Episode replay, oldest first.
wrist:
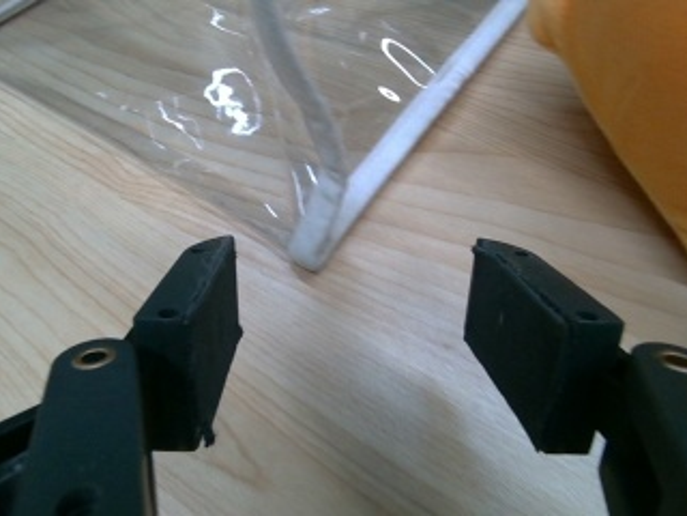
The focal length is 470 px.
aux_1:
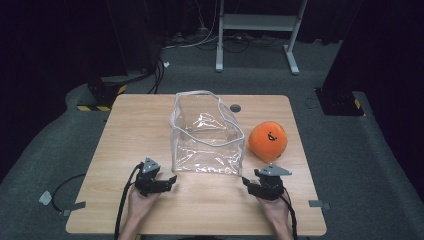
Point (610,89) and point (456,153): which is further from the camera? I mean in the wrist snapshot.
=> Point (456,153).
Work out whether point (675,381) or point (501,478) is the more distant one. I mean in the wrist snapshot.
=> Point (501,478).
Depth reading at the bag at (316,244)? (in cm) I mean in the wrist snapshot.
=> 15.1 cm.
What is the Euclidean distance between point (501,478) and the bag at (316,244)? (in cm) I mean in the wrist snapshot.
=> 8.3 cm.
